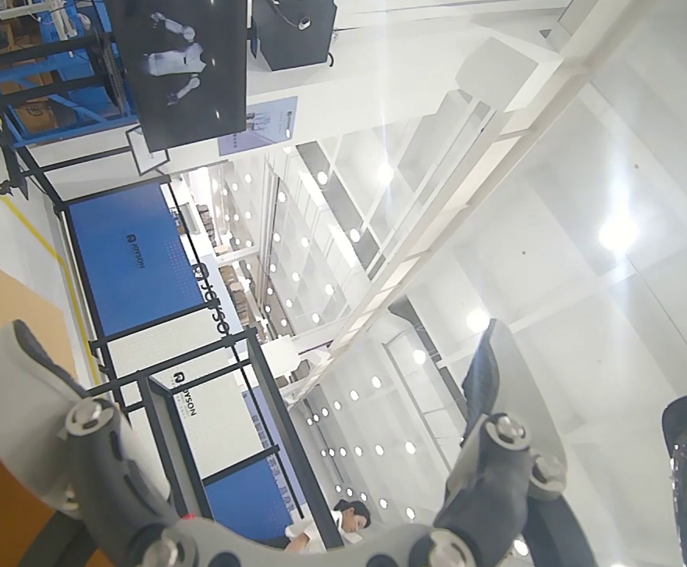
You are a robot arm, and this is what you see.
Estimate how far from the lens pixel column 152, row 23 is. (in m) 2.04 m.
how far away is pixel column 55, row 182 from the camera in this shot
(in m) 3.13 m.
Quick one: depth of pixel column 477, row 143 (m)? 4.58 m.
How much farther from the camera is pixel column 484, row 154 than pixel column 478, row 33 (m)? 0.64 m.
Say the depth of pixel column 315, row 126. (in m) 4.04 m.
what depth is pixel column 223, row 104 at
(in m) 2.75 m.
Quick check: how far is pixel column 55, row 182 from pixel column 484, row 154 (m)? 4.56 m.
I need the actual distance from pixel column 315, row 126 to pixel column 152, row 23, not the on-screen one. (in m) 2.15 m.
